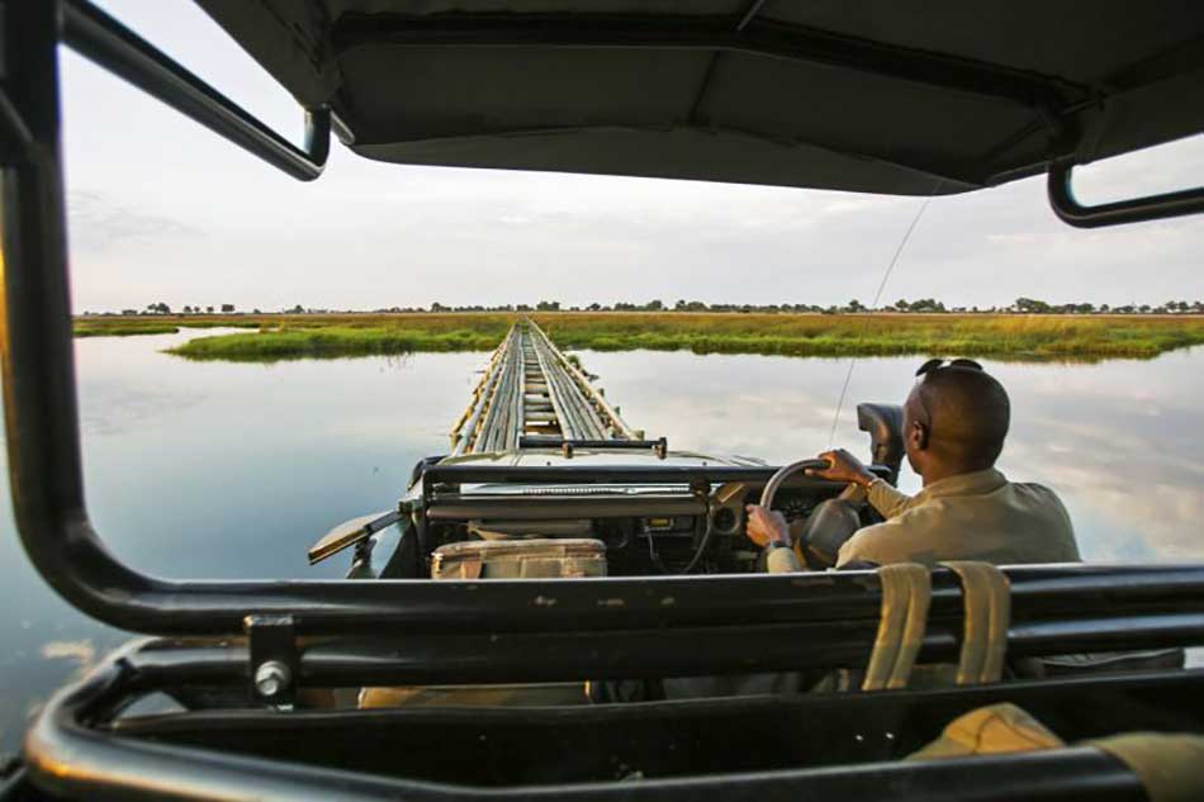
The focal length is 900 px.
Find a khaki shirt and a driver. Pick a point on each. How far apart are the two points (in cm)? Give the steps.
Khaki shirt: pixel (960, 525), depth: about 180.2 cm
Driver: pixel (949, 489), depth: about 187.2 cm
Difference in the image plane: about 6.5 cm
Depth difference = 187.2 - 180.2 = 7.0 cm
Distance = sqrt(difference in the image plane^2 + depth difference^2) = sqrt(6.5^2 + 7.0^2) = 9.6 cm
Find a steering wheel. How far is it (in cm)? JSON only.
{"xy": [819, 521], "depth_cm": 227.5}
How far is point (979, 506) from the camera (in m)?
1.82
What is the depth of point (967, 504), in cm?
182.9
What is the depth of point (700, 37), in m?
2.01
